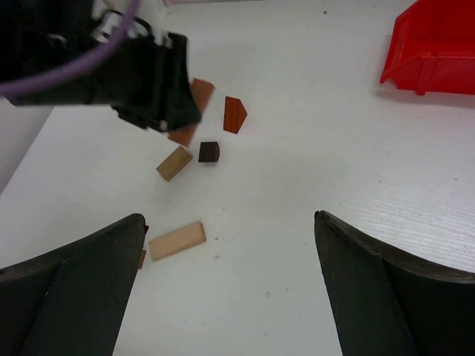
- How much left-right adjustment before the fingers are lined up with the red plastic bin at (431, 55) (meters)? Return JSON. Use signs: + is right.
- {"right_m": 0.239}
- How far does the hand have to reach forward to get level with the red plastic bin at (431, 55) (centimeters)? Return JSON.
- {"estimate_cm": 25.8}
